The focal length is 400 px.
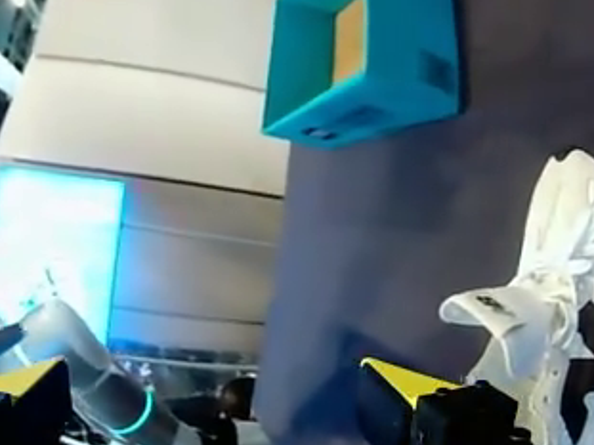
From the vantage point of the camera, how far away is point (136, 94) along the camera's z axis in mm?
1910

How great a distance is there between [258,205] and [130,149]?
0.702 meters

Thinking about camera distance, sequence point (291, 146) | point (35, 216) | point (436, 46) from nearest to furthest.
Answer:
point (436, 46), point (291, 146), point (35, 216)

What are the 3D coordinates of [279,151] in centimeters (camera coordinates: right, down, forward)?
(-8.7, -37.7, 213.2)

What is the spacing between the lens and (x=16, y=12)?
4474 mm

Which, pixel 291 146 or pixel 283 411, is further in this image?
pixel 291 146

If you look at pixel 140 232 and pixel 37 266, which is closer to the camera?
pixel 37 266

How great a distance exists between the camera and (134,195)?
179.3 cm

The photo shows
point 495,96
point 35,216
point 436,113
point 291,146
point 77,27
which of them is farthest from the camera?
point 77,27

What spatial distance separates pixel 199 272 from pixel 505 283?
1.834m

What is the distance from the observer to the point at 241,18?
7.141 ft

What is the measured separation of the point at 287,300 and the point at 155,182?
1.215m

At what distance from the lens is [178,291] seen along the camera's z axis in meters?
2.047

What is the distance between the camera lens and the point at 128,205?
1.787 meters

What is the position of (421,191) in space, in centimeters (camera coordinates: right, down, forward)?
(16.4, -3.9, 51.0)

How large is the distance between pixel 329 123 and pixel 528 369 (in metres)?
0.457

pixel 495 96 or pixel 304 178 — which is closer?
pixel 495 96

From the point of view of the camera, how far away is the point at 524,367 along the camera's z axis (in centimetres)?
18.6

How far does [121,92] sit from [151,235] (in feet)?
2.557

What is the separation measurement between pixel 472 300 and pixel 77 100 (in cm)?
207.5

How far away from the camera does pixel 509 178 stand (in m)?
0.374

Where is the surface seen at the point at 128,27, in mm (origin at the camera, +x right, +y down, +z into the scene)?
(-900, -1111, 1928)

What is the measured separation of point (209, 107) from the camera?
6.738 feet
